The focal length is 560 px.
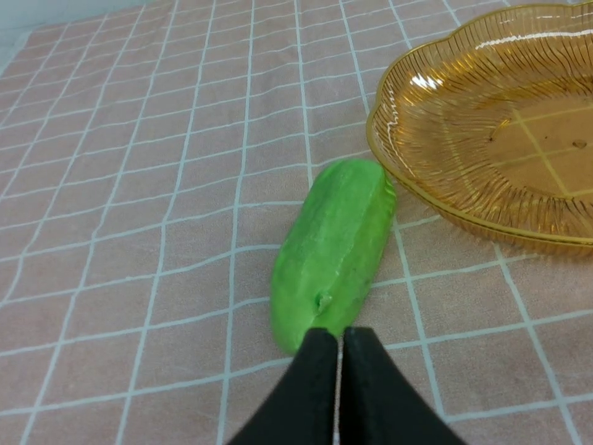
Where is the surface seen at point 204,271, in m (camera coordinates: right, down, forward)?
(-0.052, 0.028, 0.320)

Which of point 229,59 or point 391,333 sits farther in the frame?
point 229,59

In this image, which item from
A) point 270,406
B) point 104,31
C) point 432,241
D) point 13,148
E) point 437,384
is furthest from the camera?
point 104,31

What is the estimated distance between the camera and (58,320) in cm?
31.5

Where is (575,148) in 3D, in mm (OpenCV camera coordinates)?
(165, -44, 324)

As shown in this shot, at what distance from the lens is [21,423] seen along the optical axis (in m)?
0.270

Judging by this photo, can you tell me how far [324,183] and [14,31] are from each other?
59.2cm

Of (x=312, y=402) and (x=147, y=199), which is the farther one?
(x=147, y=199)

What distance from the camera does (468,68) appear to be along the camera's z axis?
0.374 metres

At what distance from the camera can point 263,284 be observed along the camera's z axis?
30.1 cm

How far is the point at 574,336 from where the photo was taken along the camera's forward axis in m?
0.238

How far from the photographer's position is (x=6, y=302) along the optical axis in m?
0.334

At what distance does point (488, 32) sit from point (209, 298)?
25.5cm

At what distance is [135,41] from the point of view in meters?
0.605

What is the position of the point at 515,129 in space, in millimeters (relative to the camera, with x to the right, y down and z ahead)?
(139, -59, 349)

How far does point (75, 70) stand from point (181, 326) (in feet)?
1.269

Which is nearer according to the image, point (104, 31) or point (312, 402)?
point (312, 402)

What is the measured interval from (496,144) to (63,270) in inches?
10.84

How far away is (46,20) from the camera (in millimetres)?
719

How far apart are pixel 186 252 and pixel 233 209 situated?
0.135 ft

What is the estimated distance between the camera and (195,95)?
0.480 meters

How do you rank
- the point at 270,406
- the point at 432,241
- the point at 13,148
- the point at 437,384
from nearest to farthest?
1. the point at 270,406
2. the point at 437,384
3. the point at 432,241
4. the point at 13,148

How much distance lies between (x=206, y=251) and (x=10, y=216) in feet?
0.535
